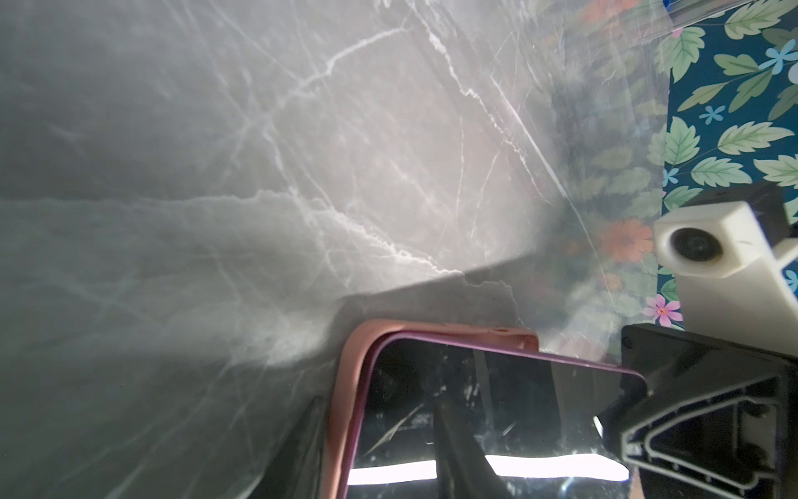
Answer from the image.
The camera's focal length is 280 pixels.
<question>Side offset from my fingertips to the pink phone case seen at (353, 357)? In cm, please. Leave out the unit. Count right as positive.</question>
<answer>-0.9</answer>
<question>How much more forward travel do the fingers need to be level with the pink phone case? In cm, please. Leave out the unit.</question>
<answer>0.7</answer>
